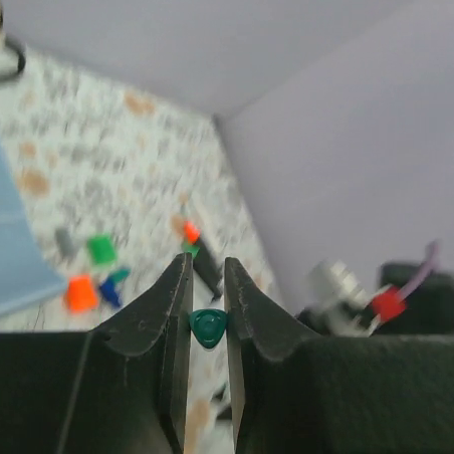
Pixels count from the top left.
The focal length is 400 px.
Query: the orange cap located at (x=82, y=298) or the green cap located at (x=207, y=322) nearer to camera
Result: the green cap
Query: Check whether the orange cap located at (x=82, y=298) measures more than 4 centimetres from side to side.
Result: nope
